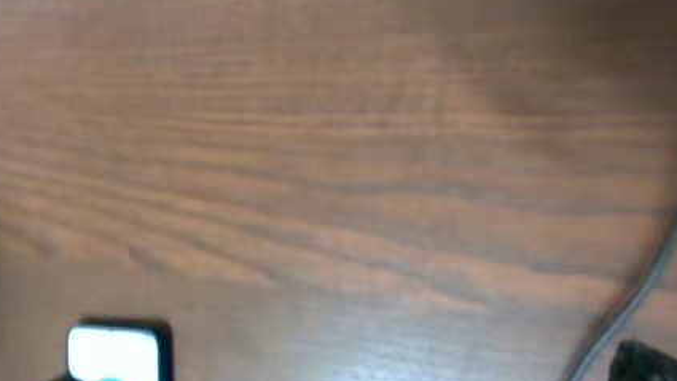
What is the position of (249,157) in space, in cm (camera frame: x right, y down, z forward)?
(-4.8, -1.8, 28.2)

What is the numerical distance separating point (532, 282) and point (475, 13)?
12.5 centimetres

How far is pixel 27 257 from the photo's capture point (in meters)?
0.339

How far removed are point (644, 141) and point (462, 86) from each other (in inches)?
3.10

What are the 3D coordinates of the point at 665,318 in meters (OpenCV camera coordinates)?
(0.131, 0.051, 0.206)

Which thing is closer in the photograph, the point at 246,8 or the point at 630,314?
the point at 630,314

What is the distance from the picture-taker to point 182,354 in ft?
0.944

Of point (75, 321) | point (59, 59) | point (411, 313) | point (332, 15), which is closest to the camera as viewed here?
point (411, 313)

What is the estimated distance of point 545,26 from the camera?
232mm

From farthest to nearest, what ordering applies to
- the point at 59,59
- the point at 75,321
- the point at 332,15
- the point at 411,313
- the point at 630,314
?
1. the point at 59,59
2. the point at 75,321
3. the point at 332,15
4. the point at 411,313
5. the point at 630,314

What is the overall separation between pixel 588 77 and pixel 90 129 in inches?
11.17

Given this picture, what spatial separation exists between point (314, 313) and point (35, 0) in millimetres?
289

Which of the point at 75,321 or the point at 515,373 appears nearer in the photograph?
the point at 515,373

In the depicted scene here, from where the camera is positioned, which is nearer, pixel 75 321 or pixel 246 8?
pixel 246 8

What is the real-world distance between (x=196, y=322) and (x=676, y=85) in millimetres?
257

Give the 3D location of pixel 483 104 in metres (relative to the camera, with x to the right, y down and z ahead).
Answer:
(0.066, -0.039, 0.239)

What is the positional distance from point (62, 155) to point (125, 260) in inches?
3.41

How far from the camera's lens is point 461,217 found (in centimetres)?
23.8

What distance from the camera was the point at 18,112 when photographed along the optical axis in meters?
0.352

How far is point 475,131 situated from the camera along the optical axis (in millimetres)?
239

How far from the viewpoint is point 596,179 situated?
0.719 ft

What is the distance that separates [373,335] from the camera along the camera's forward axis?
0.249m

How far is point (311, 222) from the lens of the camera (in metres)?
0.265
